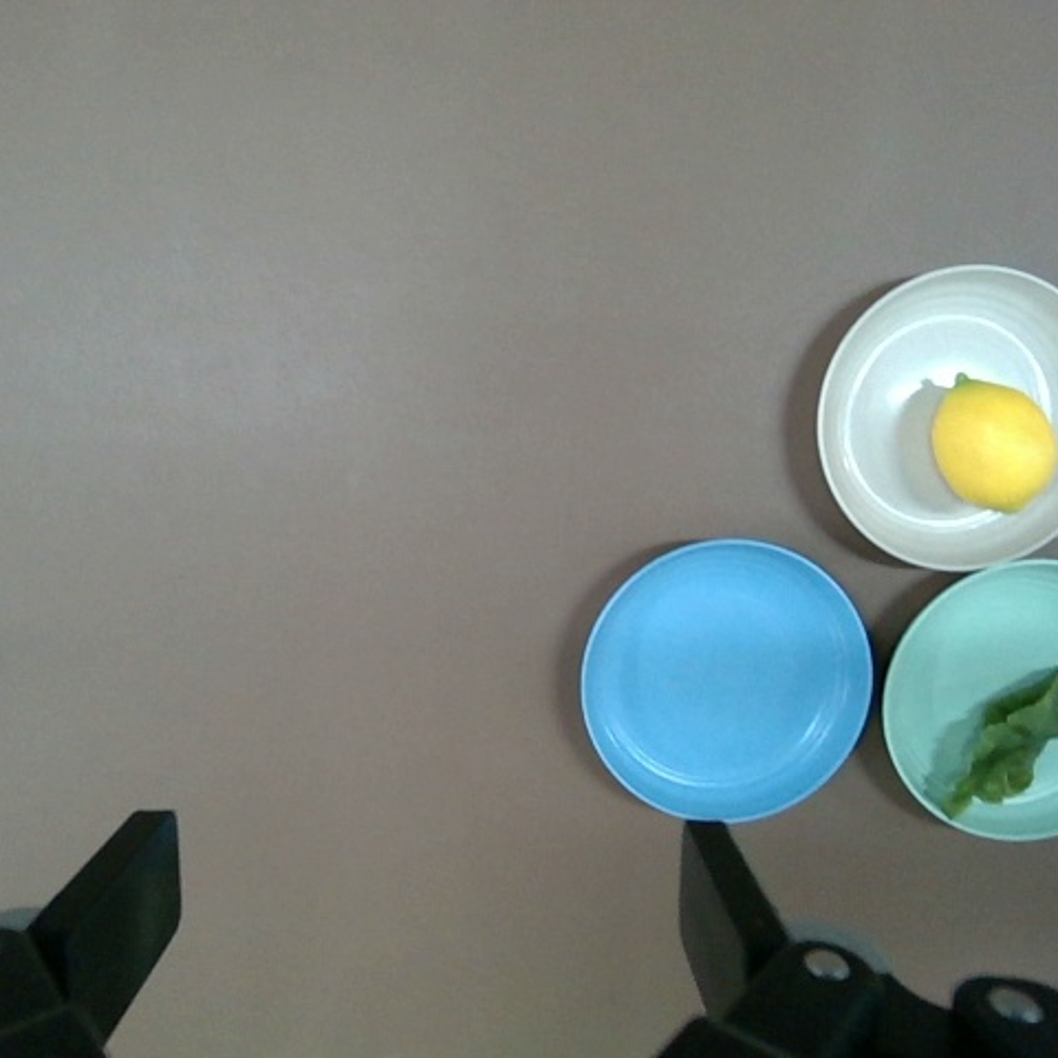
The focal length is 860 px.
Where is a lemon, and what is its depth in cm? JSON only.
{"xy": [995, 441], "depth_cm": 51.8}
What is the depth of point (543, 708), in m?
0.60
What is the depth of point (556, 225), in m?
0.56
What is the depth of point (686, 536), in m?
0.59
